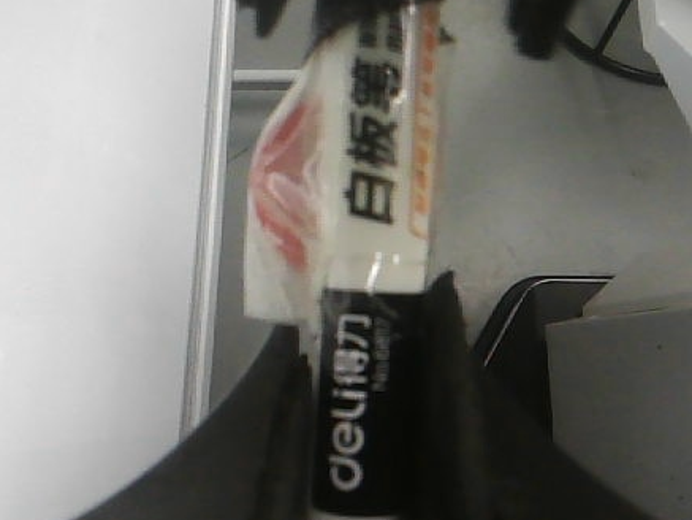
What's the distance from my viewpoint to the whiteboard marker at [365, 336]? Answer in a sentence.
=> Looking through the camera, the whiteboard marker at [365, 336] is about 10.3 cm away.
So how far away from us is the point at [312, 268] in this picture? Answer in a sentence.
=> The scene depth at the point at [312, 268] is 10.9 cm.
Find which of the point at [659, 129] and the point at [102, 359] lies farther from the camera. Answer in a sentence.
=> Depth comparison of the point at [659, 129] and the point at [102, 359]: the farther is the point at [659, 129].
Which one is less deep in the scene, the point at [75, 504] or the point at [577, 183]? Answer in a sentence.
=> Of the point at [75, 504] and the point at [577, 183], the camera is closer to the point at [75, 504].
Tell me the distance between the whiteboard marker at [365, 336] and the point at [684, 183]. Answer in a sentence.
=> The distance separating the whiteboard marker at [365, 336] and the point at [684, 183] is roughly 119.1 cm.
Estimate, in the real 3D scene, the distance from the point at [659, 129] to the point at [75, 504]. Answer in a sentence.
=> Going straight from the point at [659, 129] to the point at [75, 504] covers 109.1 cm.
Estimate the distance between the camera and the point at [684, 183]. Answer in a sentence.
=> The point at [684, 183] lies at roughly 117.0 cm from the camera.
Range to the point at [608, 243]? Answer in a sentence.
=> Relative to the camera, the point at [608, 243] sits at a depth of 115.0 cm.
